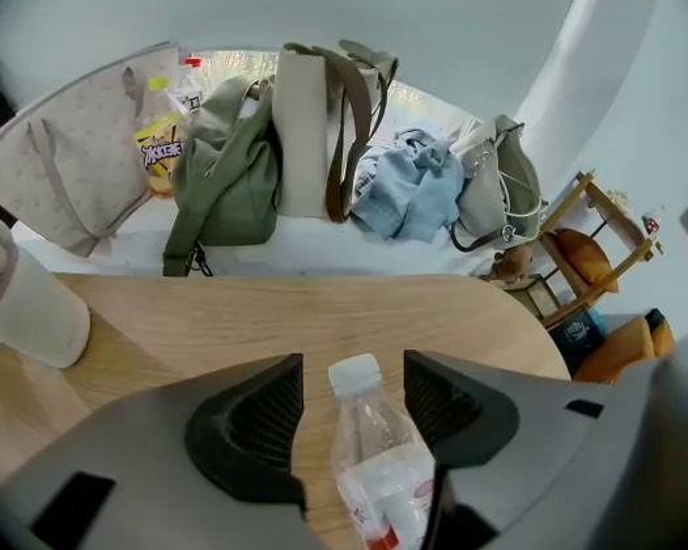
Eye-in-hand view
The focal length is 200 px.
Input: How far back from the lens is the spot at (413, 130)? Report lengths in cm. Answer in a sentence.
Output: The spot at (413, 130) appears at a camera distance of 35.4 centimeters.
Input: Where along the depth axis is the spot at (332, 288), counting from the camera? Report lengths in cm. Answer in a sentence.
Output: Looking through the camera, the spot at (332, 288) is about 18.9 centimeters away.
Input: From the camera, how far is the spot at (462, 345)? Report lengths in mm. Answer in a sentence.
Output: Along the camera's viewing axis, the spot at (462, 345) is 183 millimeters out.
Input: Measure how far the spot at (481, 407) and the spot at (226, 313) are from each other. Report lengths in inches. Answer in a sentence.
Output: Measured point to point, the spot at (481, 407) and the spot at (226, 313) are 6.8 inches apart.
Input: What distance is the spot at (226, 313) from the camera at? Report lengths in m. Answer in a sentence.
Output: Along the camera's viewing axis, the spot at (226, 313) is 0.151 meters out.
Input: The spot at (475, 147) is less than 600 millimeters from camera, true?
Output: Yes
